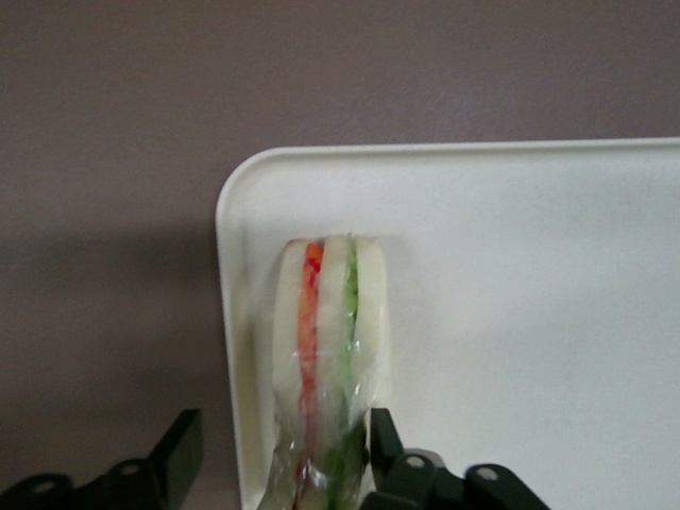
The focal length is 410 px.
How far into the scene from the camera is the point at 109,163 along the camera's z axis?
0.658 feet

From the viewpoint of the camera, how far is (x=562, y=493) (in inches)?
9.71

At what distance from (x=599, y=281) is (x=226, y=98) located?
0.727 feet

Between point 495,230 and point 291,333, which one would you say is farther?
point 495,230

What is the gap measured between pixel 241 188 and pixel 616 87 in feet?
0.667

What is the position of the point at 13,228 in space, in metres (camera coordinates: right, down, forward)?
(-0.162, -0.015, 0.201)

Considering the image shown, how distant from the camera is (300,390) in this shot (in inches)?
5.81

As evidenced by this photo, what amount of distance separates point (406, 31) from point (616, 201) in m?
0.145

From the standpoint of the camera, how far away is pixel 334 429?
144mm

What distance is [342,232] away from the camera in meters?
0.213

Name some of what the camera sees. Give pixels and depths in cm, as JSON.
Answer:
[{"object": "cream tray", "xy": [530, 298], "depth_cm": 22.7}, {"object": "sandwich", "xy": [328, 328], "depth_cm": 15.2}]

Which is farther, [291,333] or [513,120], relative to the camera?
[513,120]

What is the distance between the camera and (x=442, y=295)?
22.2cm

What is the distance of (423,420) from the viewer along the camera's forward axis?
0.231 metres

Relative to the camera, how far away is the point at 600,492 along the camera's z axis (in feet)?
0.817

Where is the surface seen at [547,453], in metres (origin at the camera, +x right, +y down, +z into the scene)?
(0.121, 0.114, 0.242)

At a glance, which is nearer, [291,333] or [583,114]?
[291,333]

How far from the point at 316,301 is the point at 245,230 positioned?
6.8 centimetres
